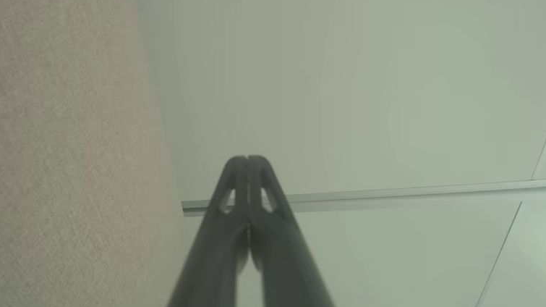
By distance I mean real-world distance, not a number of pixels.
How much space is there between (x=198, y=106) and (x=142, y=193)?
1.645 ft

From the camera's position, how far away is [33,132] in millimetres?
206

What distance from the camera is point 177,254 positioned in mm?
509

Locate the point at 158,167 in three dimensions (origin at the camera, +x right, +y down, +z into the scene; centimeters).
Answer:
(-14.7, 1.8, 44.8)

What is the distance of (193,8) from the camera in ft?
2.354

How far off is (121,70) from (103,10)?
6.0 centimetres

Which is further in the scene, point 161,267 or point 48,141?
point 161,267

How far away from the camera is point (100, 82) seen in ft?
0.963

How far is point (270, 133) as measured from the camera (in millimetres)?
891

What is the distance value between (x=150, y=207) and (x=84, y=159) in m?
0.153

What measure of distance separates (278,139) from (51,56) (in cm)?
69.4

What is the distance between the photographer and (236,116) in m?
0.865

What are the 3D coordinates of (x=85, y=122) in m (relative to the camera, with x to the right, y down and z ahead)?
(-0.145, -0.024, 0.265)

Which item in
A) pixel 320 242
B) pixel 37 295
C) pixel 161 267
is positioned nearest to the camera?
pixel 37 295

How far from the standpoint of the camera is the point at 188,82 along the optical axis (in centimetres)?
81.9

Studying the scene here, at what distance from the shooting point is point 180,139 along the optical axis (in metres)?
0.907

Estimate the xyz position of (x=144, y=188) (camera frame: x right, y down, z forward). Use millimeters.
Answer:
(-142, 39, 387)

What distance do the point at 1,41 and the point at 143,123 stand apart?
220 mm

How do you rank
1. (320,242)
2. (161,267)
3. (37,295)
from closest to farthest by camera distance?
1. (37,295)
2. (161,267)
3. (320,242)

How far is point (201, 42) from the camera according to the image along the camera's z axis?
76.0 cm

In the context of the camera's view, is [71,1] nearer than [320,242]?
Yes
